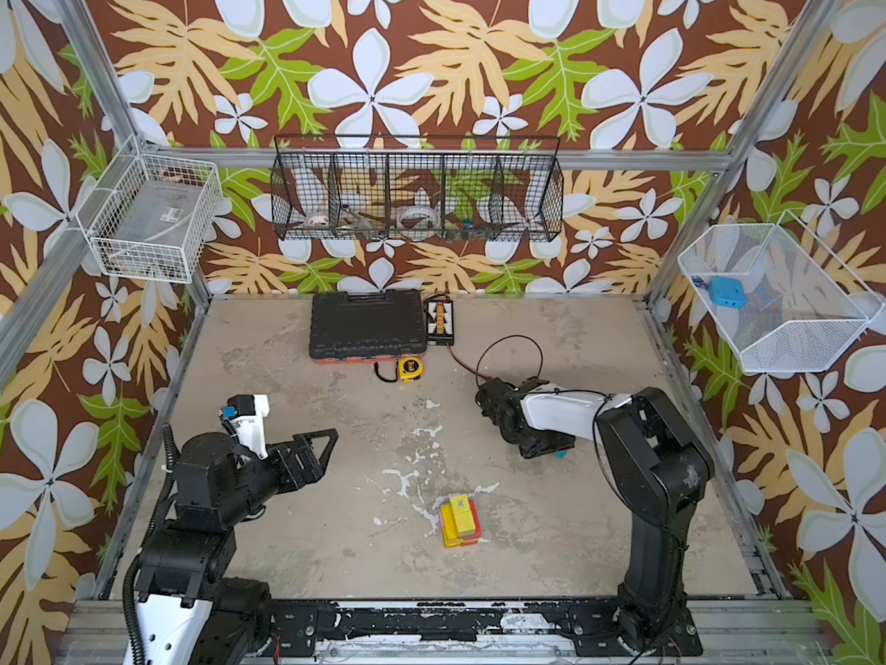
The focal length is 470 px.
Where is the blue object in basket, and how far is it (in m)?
(724, 292), 0.870 m
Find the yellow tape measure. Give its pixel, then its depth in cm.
(411, 367), 105.7 cm
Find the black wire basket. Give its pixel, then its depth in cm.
(485, 188), 98.2 cm
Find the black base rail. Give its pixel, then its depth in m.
(340, 628), 0.761 m
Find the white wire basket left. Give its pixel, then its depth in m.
(156, 213), 0.879 m
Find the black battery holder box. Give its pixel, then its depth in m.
(440, 313), 1.168 m
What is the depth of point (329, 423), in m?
1.001
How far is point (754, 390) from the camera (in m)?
0.906
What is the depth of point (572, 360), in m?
1.104
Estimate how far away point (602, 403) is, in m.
0.599
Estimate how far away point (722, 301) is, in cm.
86.6
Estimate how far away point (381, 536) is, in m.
0.857
